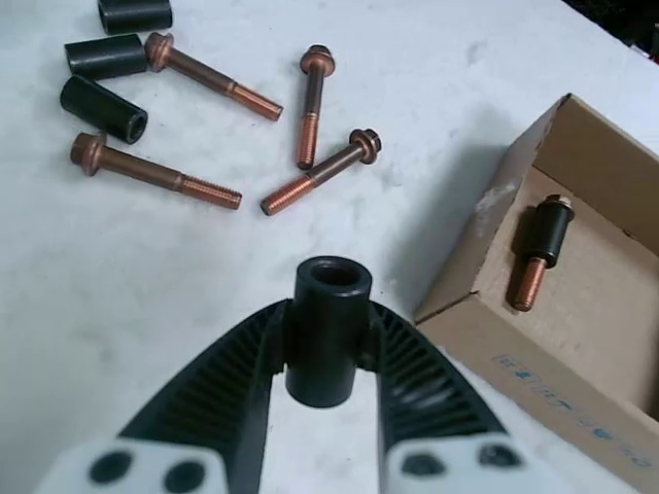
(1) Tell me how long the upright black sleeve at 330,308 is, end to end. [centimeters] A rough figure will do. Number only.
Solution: 4
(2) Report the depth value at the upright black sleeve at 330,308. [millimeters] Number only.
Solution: 114
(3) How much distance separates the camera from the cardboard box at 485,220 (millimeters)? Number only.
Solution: 216
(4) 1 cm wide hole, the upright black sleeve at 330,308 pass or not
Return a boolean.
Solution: False
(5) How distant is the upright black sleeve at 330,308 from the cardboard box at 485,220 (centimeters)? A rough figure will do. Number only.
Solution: 13
